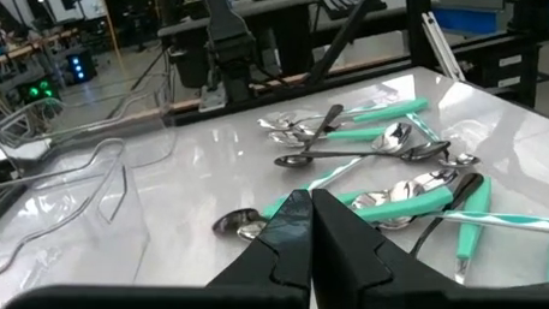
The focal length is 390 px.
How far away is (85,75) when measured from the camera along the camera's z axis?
420.0 cm

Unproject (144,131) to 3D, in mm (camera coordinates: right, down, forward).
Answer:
(-237, -42, 710)

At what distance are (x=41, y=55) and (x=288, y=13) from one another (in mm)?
3845

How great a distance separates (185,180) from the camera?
0.513 m

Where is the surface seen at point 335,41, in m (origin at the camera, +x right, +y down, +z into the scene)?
(0.114, -0.211, 0.721)

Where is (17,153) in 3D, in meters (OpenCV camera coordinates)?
(-0.392, -0.002, 0.589)

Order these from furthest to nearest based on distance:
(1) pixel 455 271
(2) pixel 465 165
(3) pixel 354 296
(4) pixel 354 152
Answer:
(4) pixel 354 152
(2) pixel 465 165
(1) pixel 455 271
(3) pixel 354 296

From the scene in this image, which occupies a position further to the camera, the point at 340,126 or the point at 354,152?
the point at 340,126

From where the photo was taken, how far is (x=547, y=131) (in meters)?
0.438

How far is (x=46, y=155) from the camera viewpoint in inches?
25.76

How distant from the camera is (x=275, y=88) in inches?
29.66

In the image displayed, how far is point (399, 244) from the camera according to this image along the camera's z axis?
12.92 inches

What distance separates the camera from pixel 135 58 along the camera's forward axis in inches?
163.09

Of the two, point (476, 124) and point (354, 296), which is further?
point (476, 124)

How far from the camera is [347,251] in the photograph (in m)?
0.071

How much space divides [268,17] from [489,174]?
2.673ft

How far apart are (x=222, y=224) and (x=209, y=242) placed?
0.94 inches

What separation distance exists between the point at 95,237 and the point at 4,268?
0.308 ft

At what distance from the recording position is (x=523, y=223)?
28.9cm

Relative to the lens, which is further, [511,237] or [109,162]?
[109,162]

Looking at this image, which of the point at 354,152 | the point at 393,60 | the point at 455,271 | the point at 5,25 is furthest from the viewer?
the point at 5,25

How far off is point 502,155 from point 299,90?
39.1 centimetres

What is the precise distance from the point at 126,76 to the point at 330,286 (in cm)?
433.8
